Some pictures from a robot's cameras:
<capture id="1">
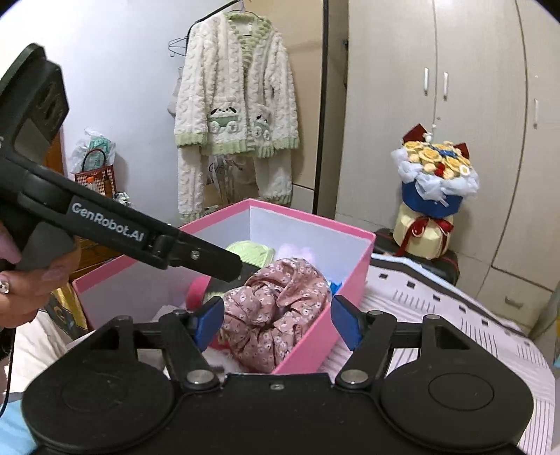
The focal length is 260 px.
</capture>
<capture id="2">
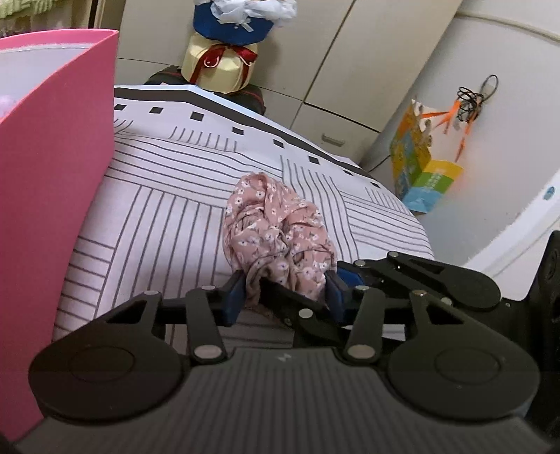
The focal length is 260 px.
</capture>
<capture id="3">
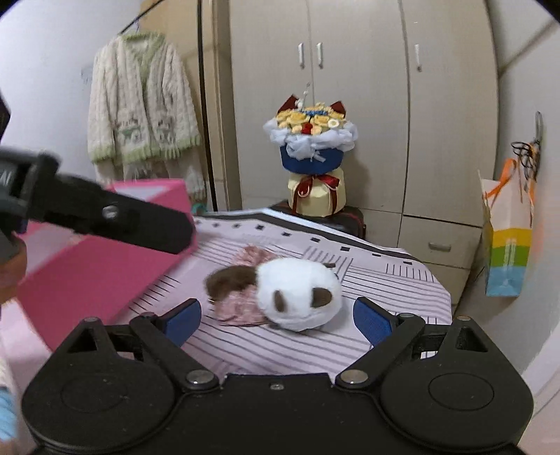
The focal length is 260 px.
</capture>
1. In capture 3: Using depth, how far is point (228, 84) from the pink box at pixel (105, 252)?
47.6 inches
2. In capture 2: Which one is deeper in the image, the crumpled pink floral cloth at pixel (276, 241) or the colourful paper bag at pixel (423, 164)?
the colourful paper bag
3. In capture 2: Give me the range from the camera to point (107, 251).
5.7 inches
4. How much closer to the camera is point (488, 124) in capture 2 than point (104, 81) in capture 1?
19.2 inches
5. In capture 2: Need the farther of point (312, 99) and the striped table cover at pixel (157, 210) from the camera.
point (312, 99)
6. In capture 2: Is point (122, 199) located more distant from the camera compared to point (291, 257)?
yes
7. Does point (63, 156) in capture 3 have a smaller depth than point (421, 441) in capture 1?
no
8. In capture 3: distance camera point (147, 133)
38.7 inches
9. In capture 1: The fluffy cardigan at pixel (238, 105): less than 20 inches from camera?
no
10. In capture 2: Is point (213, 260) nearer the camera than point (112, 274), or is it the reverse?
point (112, 274)
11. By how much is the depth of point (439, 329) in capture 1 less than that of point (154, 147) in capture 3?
37.8 inches
